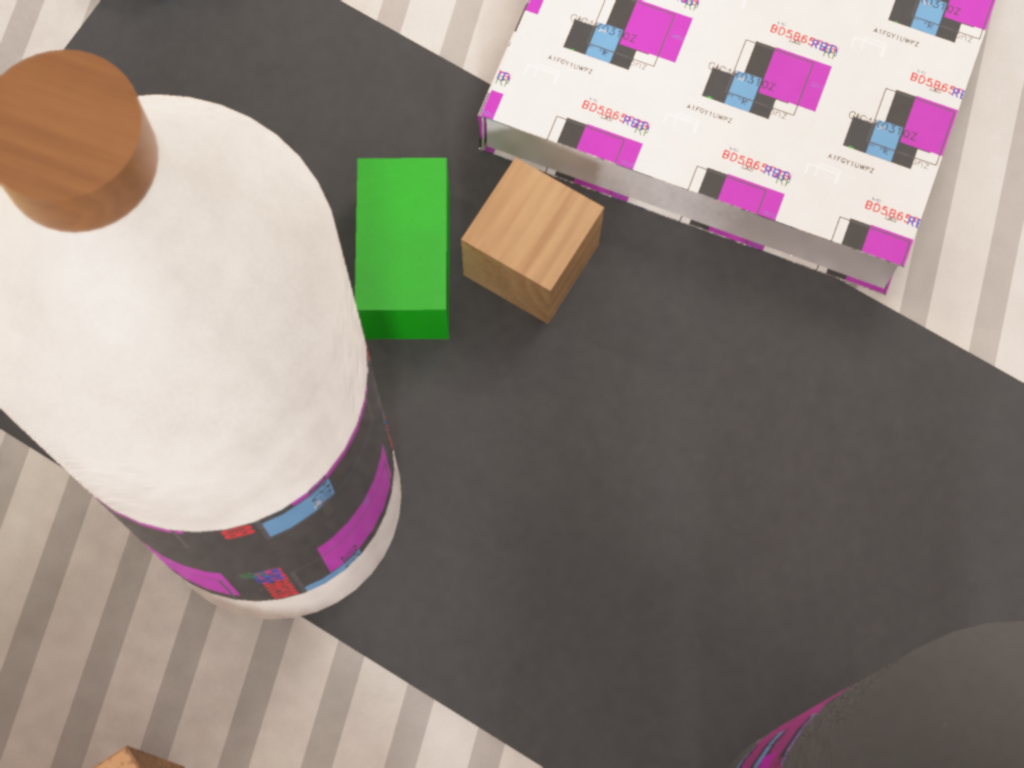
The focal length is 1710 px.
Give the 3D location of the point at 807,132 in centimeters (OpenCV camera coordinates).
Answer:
(10.7, -9.1, 61.6)

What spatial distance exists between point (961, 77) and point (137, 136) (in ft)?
1.295

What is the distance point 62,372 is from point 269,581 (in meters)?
0.182

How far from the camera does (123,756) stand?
19.32 inches

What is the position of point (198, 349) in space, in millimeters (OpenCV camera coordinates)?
(-65, -7, 355)

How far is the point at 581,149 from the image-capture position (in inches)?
24.15

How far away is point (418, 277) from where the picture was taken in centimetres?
59.7

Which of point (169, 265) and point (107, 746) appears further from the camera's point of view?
point (107, 746)

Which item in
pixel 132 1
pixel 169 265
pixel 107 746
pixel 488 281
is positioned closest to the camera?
pixel 169 265

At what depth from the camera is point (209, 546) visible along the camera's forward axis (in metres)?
0.467

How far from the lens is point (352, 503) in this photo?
1.652 ft

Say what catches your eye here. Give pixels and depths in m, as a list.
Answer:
- bottle (189, 336): 0.352 m

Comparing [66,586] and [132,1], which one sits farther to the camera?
[132,1]

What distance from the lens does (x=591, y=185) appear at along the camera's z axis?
64.2 centimetres

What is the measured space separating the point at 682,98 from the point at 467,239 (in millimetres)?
96

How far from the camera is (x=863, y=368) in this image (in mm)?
623

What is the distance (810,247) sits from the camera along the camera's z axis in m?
0.621

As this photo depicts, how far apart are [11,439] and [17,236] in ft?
0.967
